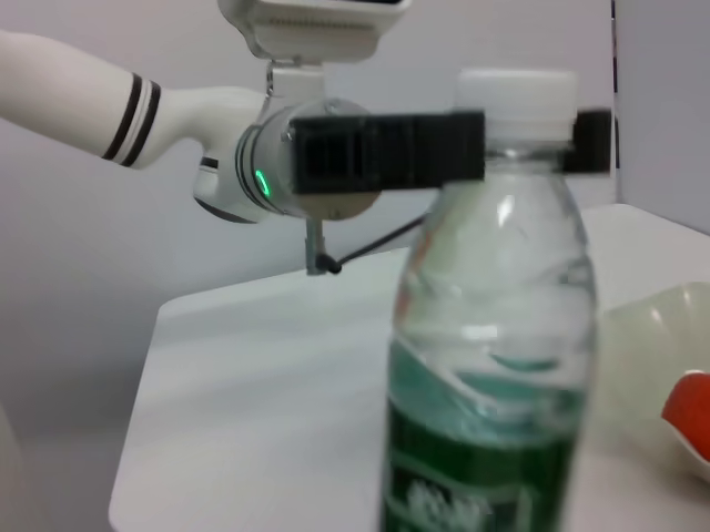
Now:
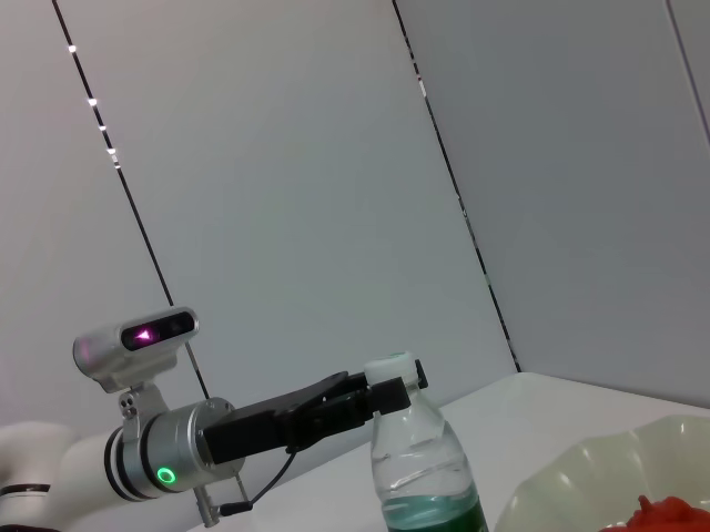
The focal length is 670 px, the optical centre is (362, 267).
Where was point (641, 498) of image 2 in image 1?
out of view
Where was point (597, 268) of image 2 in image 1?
out of view
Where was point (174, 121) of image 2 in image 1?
out of view
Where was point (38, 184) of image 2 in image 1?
out of view
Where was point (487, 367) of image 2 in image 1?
[587, 192]
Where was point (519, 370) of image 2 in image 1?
[621, 202]
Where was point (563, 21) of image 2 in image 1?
out of view
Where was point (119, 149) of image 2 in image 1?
out of view
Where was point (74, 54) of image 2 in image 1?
out of view
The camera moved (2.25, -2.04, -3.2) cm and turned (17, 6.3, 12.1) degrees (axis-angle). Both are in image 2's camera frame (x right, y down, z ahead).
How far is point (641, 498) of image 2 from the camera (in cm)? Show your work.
In image 1: out of view, so can't triangulate
Estimated depth ≈ 40.3 cm
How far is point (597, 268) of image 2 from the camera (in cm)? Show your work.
In image 1: out of view, so can't triangulate
Estimated depth ≈ 72.5 cm
